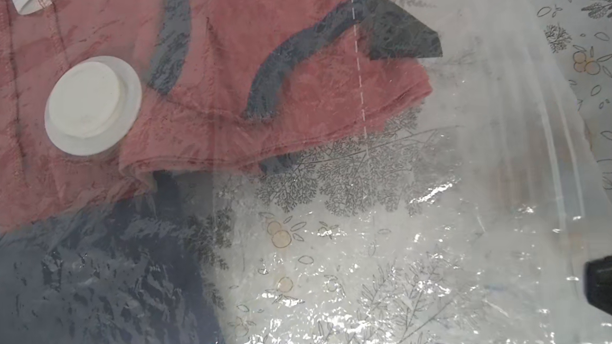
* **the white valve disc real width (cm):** 5
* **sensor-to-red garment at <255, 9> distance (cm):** 21
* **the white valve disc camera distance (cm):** 18
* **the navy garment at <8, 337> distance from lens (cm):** 20
